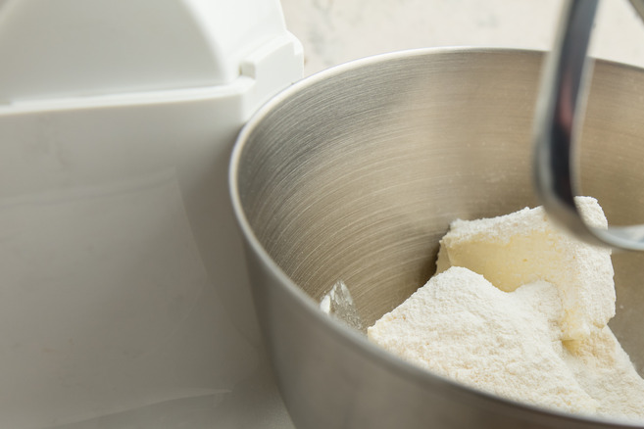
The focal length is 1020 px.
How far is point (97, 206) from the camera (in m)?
0.334
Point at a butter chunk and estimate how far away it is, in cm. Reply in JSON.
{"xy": [539, 262], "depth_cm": 39.6}
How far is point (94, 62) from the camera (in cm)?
32.3
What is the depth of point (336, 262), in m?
0.390
